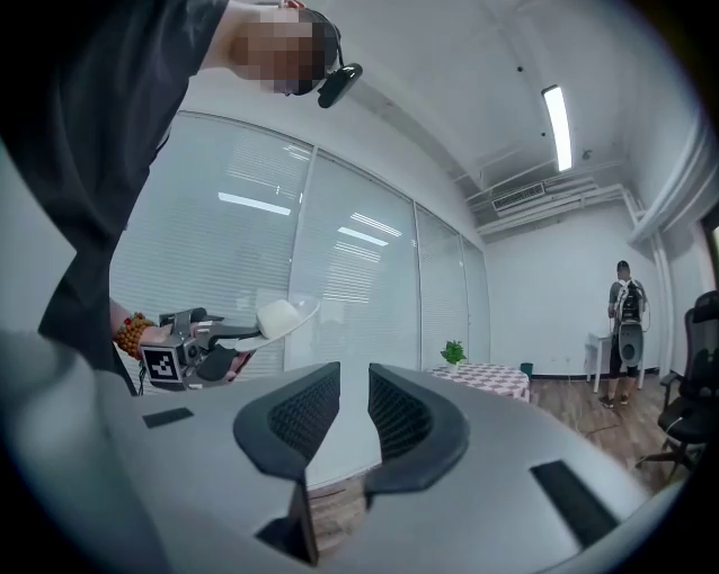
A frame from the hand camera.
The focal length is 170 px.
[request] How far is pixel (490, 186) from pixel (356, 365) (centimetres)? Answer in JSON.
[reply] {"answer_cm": 361.7}
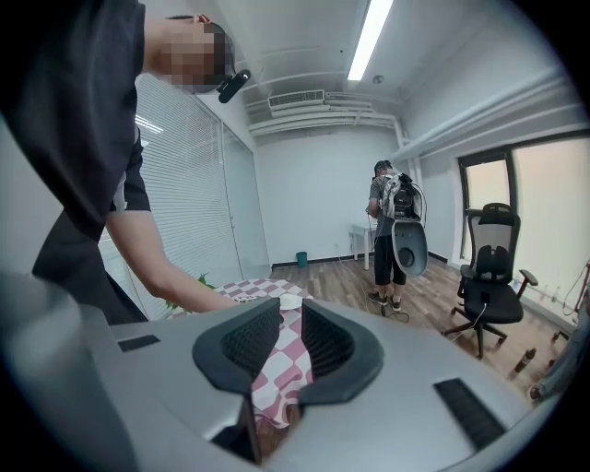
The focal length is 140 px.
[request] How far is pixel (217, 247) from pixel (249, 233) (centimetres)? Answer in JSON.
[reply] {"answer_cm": 79.9}
